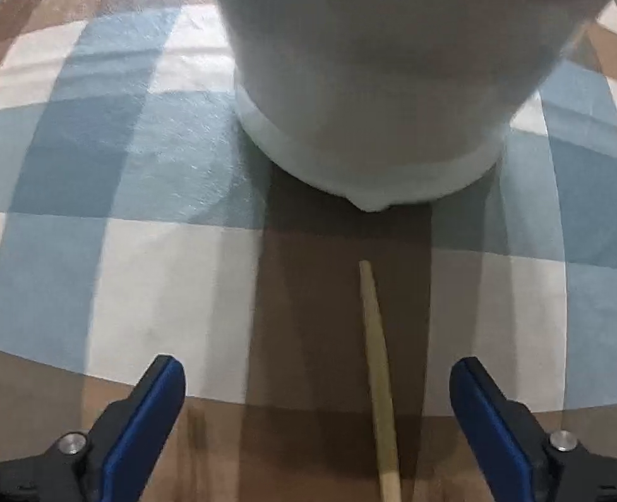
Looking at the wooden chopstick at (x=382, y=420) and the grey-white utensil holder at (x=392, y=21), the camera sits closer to the grey-white utensil holder.
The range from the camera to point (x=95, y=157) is 15.3 cm.
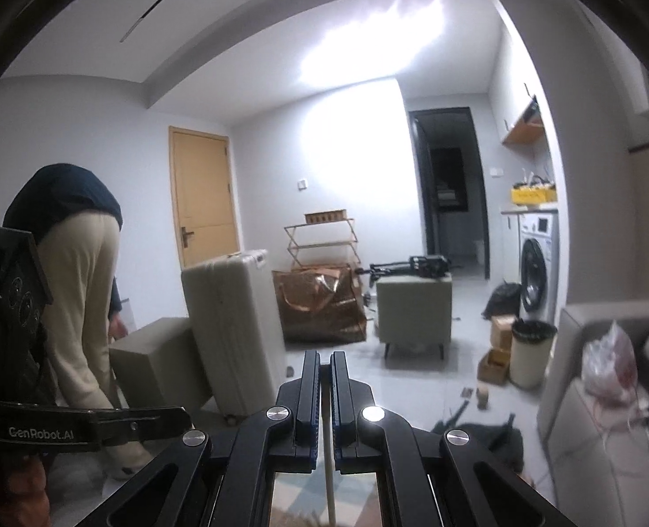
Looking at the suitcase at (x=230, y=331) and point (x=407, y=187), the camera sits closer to the suitcase at (x=230, y=331).
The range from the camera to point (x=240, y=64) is 179.6 cm.
